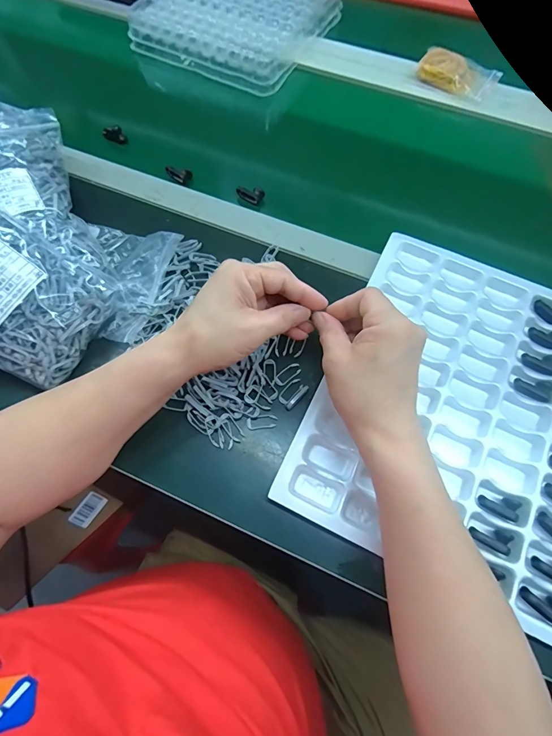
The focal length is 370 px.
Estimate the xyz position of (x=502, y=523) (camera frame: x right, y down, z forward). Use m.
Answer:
(0.197, 0.136, 0.325)

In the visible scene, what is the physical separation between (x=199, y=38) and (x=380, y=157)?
44.6cm

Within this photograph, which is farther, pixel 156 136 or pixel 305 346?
pixel 156 136

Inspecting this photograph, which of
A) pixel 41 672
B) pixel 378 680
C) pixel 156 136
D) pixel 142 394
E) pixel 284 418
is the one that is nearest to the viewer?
pixel 41 672

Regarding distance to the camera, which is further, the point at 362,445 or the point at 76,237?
the point at 76,237

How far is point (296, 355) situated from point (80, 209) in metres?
0.306

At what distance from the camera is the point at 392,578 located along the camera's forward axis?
28.7 cm

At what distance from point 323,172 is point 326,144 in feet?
0.219

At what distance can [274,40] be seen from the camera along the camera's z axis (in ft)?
1.767

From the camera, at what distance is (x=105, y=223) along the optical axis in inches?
17.70

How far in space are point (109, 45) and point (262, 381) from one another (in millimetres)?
801

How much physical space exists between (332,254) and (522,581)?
366 mm

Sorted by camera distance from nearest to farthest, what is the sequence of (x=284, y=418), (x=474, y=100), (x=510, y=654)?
(x=510, y=654)
(x=284, y=418)
(x=474, y=100)

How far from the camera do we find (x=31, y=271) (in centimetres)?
34.2

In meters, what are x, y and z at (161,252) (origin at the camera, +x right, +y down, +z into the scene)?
(-0.132, -0.132, 0.429)

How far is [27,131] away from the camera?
0.434 meters

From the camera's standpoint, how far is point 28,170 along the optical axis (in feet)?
1.305

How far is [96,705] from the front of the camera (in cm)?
20.9

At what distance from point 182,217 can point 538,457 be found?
1.533 ft

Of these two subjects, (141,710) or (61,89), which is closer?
(141,710)

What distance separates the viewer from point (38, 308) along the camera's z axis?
351mm

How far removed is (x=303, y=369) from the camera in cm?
39.2

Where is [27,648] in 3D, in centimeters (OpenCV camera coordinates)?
(-14.3, 16.2, 21.5)
